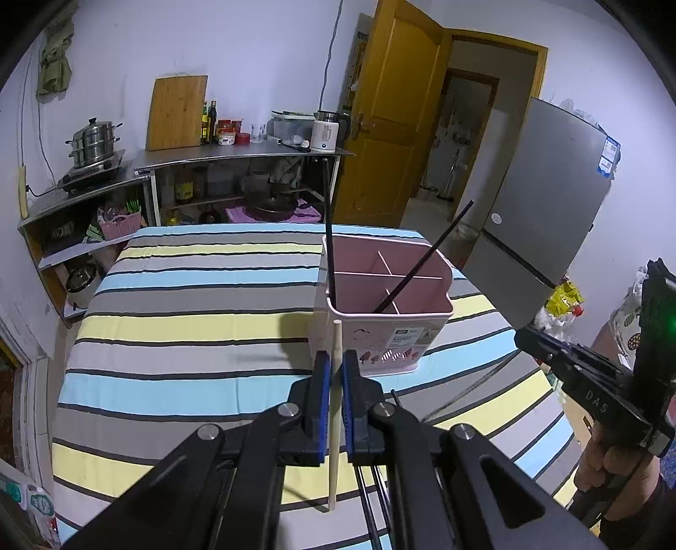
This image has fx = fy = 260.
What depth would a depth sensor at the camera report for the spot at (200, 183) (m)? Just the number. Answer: 1.27
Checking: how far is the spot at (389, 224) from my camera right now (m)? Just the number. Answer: 2.22
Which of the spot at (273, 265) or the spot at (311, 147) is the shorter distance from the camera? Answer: spot at (273, 265)
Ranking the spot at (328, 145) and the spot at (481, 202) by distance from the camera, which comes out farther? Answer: spot at (481, 202)
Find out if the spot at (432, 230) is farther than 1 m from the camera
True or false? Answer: True
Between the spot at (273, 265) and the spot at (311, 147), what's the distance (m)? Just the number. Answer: 1.12
